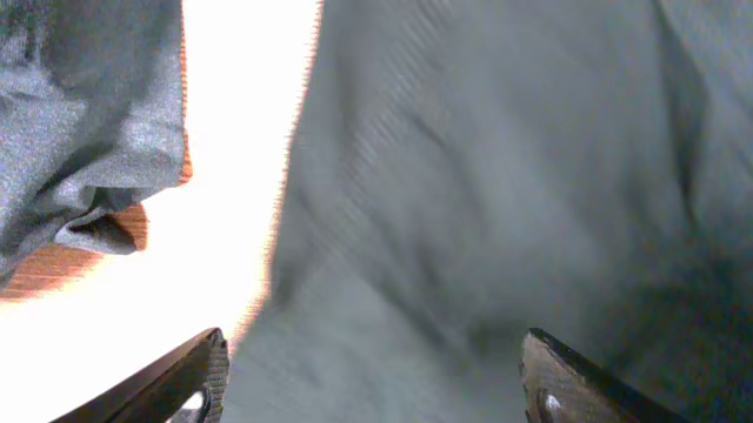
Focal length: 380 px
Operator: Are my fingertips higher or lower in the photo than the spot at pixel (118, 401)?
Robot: Higher
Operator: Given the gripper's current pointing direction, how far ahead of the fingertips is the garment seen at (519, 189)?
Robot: 8.7 cm
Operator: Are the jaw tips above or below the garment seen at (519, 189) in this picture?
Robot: Below
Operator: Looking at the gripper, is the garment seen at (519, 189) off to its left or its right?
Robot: Right
